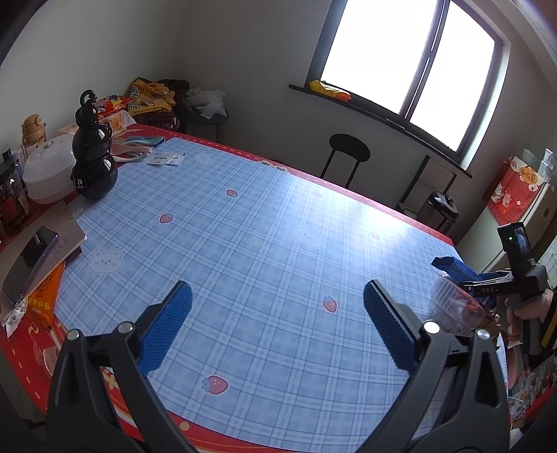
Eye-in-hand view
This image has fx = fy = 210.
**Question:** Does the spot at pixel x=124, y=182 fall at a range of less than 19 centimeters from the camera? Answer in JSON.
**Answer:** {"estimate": false}

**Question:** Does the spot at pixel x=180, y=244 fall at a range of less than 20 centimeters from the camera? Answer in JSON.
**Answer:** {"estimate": false}

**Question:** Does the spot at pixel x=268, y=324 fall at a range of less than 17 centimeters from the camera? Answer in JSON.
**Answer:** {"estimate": false}

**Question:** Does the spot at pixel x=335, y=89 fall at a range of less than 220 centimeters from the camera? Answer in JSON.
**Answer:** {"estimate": true}

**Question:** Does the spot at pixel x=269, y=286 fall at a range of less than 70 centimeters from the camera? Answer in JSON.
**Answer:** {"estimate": true}

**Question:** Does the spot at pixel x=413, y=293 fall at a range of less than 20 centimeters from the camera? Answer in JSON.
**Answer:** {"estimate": false}

